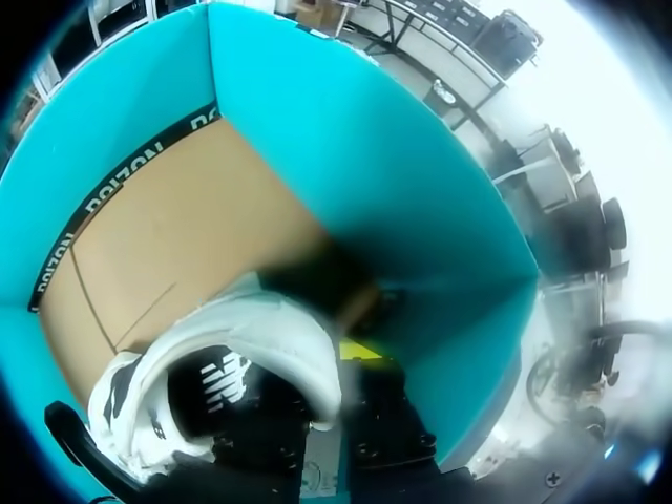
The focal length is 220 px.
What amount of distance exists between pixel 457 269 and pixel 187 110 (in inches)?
10.63

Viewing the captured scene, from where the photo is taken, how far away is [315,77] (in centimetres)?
8.5

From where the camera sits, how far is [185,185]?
0.582ft

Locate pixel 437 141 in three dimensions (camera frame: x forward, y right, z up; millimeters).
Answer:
(70, 42, 43)

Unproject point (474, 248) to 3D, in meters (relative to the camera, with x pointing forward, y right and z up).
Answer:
(0.089, 0.068, 0.002)

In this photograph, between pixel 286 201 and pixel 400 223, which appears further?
pixel 286 201

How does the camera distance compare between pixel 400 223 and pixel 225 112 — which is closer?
pixel 400 223

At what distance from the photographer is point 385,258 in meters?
0.157

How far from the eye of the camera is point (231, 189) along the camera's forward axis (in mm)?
188

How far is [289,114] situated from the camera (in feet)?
0.403

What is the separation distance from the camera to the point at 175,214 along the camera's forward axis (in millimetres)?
171

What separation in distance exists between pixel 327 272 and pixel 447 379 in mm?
136

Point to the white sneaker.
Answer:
[240, 347]

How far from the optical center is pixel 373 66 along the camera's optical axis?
6.4cm

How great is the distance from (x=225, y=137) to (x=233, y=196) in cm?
7.7

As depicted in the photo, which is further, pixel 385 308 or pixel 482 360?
pixel 385 308

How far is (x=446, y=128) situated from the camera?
0.065 meters

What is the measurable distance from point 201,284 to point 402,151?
17.9 centimetres
